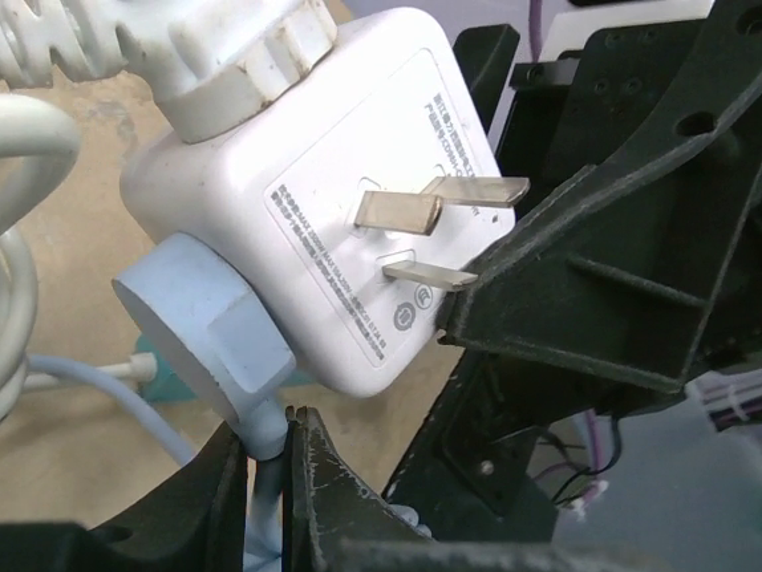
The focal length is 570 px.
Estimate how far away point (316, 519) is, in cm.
8.3
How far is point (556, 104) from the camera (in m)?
0.197
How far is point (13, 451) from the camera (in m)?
0.241
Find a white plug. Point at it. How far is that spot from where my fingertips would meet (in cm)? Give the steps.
Where the fingertips would meet: at (275, 417), depth ≈ 14.8 cm
White plug: at (373, 126), depth ≈ 9.5 cm
Forward = object depth - fingertip depth = 9.5 - 14.8 = -5.3 cm
Right of the fingertips ≈ 1.9 cm
Down from the fingertips ≈ -5.7 cm
Distance = √(forward² + right² + down²) = √((-5.3)² + 1.9² + (-5.7)²) = 8.0 cm
